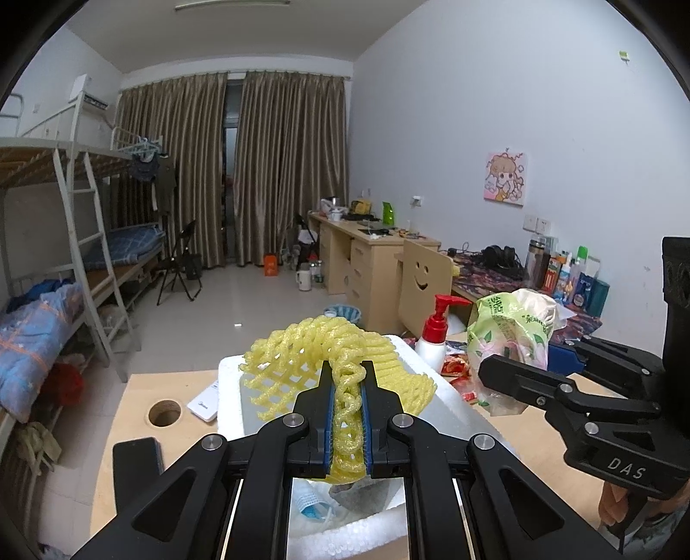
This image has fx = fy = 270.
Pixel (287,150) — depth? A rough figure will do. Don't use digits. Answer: two hundred ninety-six centimetres
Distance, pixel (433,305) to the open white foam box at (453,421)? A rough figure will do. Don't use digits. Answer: ninety-one centimetres
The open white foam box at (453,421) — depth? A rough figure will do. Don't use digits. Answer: sixteen centimetres
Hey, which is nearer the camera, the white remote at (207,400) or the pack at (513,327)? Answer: the pack
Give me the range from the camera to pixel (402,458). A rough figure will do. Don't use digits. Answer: seven centimetres
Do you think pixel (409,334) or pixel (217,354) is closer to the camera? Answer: pixel (409,334)
